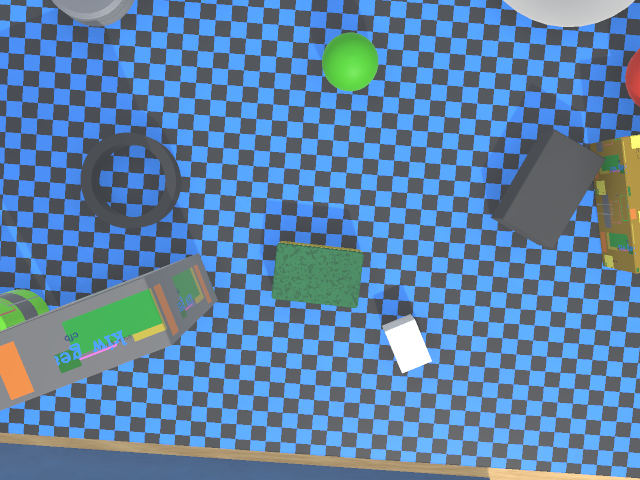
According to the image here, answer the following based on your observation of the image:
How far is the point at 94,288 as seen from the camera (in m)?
0.663

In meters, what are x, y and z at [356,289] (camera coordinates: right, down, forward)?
(0.037, 0.050, 0.624)

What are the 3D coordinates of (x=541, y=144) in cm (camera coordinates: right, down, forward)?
(22.4, -9.7, 62.4)

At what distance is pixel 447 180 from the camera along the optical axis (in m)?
0.655

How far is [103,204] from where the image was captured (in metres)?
0.642

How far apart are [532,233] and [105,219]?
433 mm

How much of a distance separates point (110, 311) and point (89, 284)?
0.749 ft

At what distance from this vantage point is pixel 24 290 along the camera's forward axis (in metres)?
0.653

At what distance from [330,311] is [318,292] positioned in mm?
48

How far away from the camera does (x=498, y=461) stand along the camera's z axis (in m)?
0.674

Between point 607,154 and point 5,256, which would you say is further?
point 5,256

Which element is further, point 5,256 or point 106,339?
point 5,256

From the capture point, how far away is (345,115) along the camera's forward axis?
2.136 ft

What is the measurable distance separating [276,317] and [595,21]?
44.7cm

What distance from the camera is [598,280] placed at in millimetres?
662

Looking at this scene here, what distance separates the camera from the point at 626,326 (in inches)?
26.18

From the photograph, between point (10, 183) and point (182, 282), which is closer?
point (182, 282)
